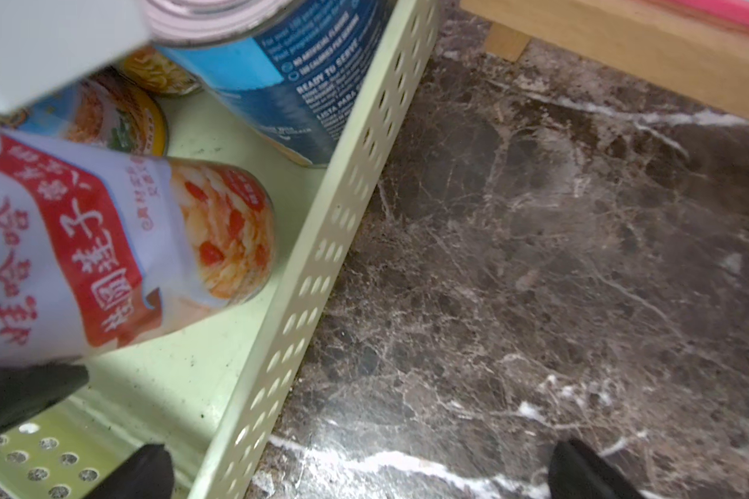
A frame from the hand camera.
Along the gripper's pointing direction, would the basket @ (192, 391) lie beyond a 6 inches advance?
no
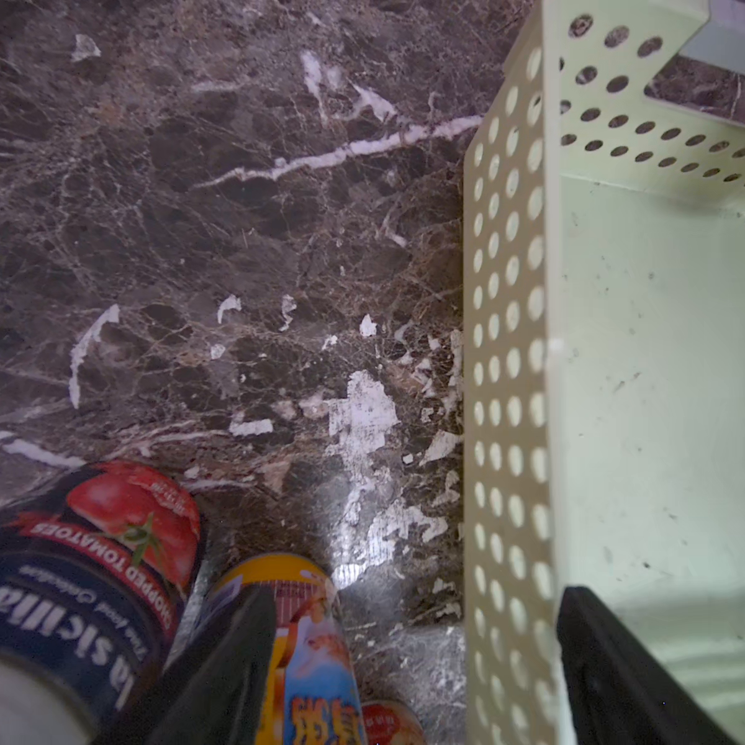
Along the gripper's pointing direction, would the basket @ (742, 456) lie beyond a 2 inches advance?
yes
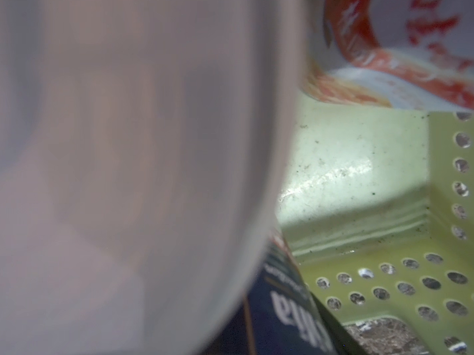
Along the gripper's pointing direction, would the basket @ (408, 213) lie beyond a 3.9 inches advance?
no
